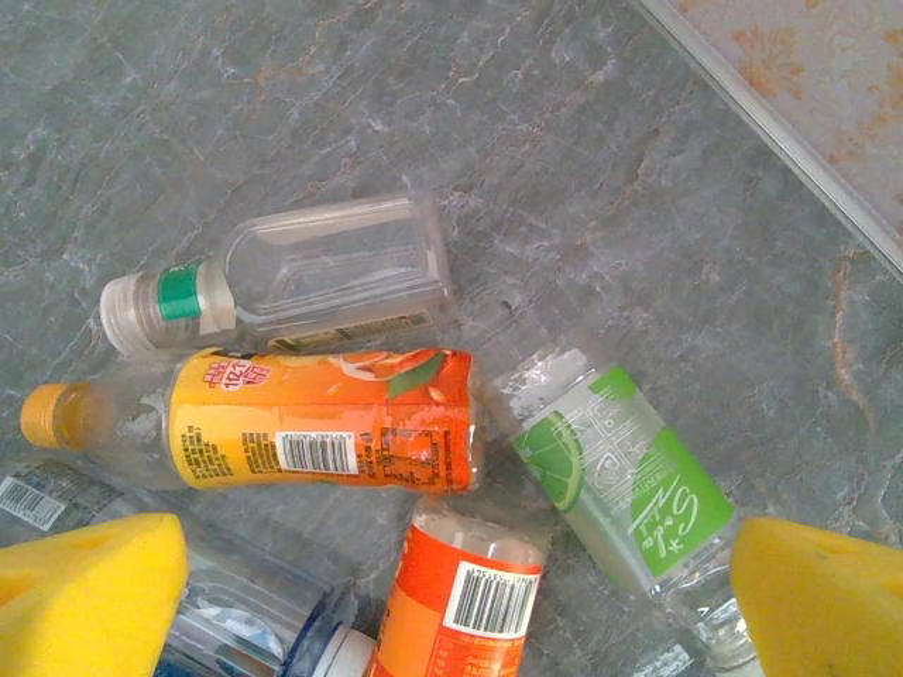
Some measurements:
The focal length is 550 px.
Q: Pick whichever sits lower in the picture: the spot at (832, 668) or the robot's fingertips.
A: the spot at (832, 668)
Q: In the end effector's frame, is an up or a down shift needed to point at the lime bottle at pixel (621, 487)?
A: down
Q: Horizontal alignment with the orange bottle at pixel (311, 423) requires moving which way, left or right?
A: left
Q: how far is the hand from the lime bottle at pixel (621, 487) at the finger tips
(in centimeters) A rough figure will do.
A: 13 cm
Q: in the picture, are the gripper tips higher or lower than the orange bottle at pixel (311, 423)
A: lower
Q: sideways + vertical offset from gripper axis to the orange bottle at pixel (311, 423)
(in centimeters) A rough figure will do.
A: 6 cm left, then 6 cm down
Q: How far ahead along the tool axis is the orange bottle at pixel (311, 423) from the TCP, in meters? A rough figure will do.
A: 0.11 m
